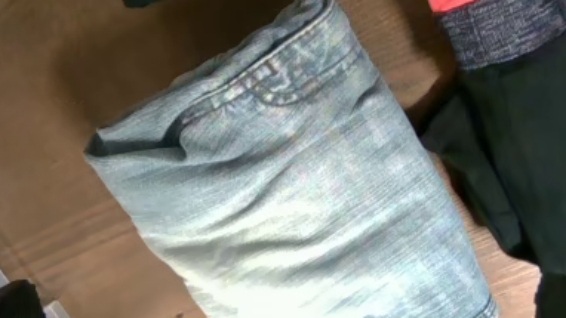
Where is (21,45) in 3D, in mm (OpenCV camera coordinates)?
(-178, -78, 317)

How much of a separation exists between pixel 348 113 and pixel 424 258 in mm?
100

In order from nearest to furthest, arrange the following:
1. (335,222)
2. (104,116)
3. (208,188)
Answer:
(208,188) → (335,222) → (104,116)

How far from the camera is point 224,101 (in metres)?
0.23

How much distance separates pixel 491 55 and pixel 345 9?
0.292 feet

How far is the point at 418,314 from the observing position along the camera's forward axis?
29.1 cm

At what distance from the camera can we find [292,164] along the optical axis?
0.861ft

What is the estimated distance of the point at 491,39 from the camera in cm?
24.5

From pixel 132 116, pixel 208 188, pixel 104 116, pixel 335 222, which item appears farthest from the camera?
pixel 104 116

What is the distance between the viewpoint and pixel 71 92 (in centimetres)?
32.1

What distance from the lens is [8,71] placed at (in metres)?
0.32

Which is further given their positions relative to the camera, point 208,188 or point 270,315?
point 270,315

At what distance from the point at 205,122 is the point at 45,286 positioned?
0.22 metres

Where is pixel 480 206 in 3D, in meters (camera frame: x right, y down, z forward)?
(0.119, 0.028, 0.295)

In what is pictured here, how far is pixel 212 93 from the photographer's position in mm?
229

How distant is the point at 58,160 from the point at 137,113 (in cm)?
13.7

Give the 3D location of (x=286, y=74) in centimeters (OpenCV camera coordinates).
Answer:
(0.2, -4.1, 23.4)

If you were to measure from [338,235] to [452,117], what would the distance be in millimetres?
97

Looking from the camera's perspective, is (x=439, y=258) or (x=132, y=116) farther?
(x=439, y=258)

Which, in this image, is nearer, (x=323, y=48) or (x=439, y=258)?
(x=323, y=48)

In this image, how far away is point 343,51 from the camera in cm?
24.6

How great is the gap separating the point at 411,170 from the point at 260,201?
0.294 feet

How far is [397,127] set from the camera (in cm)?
27.4
